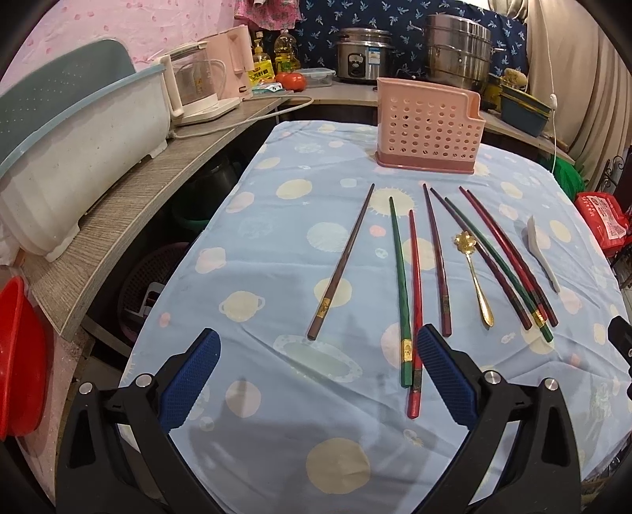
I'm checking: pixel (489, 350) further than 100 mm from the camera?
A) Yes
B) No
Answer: A)
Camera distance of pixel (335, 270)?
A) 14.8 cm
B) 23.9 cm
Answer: B)
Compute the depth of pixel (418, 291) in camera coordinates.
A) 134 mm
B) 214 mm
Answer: B)
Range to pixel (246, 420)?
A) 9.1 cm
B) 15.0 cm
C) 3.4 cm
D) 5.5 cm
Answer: B)
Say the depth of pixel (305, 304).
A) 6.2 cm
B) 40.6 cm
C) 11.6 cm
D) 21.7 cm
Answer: D)
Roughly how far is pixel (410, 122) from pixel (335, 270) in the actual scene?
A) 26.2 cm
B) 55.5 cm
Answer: A)
